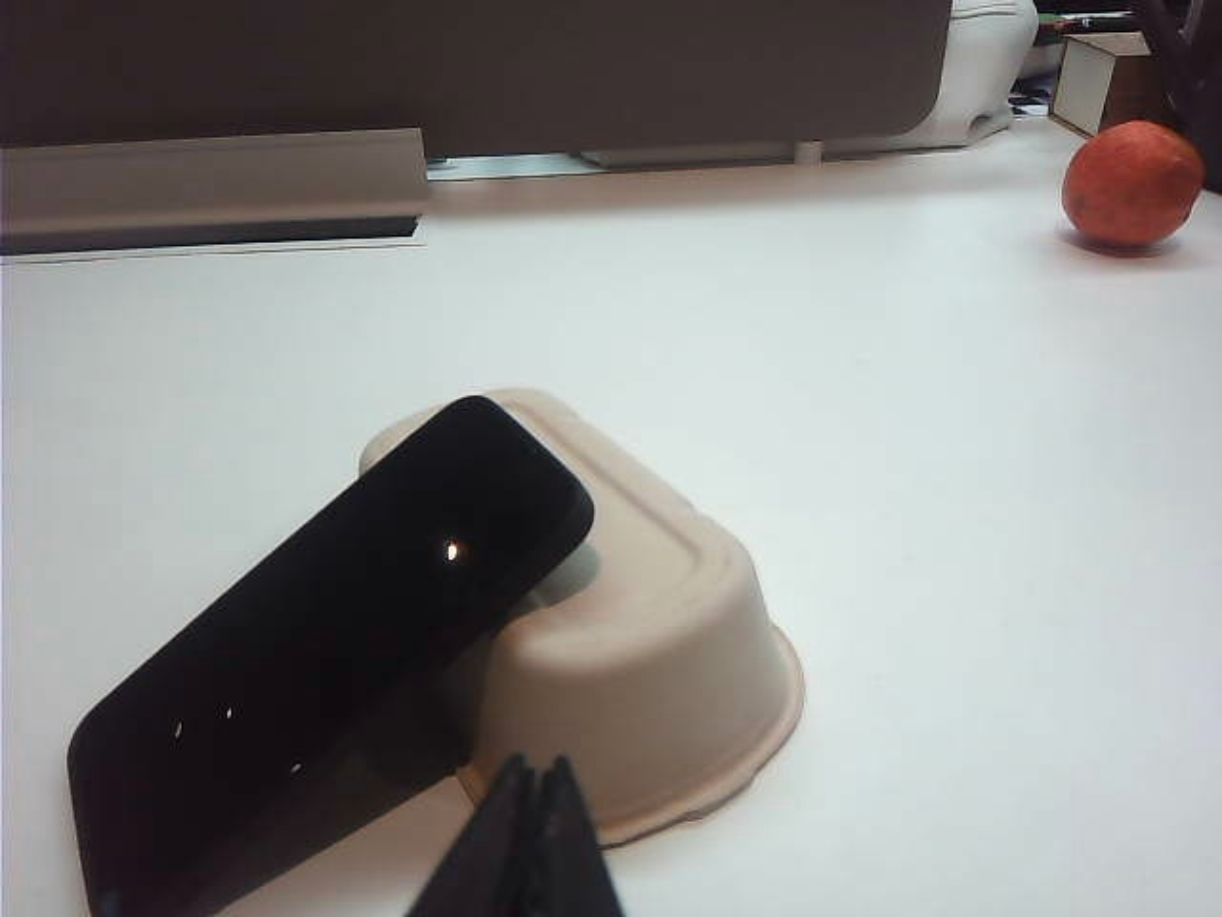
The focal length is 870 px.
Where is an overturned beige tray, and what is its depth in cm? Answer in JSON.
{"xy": [650, 648], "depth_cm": 22.8}
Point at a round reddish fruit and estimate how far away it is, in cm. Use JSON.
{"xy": [1133, 182], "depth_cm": 54.2}
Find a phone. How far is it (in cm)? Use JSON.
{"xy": [325, 648], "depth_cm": 23.3}
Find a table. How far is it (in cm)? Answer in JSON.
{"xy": [860, 342], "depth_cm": 47.7}
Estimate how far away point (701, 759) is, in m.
0.244
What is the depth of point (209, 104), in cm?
70.2
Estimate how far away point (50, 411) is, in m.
0.446
